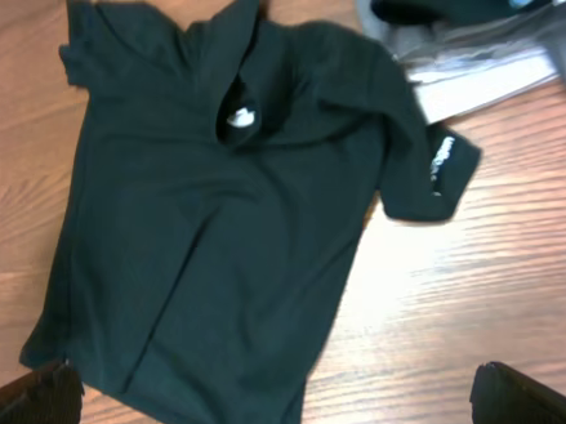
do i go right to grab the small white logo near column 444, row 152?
Yes

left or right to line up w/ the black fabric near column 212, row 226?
Left, judging by the image.

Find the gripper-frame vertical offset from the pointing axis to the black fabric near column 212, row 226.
You'd move 12.3 cm down.

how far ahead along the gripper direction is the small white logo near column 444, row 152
Approximately 31.1 cm.

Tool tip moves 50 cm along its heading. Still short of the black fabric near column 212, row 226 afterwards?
No

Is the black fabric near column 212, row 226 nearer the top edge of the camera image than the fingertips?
Yes.

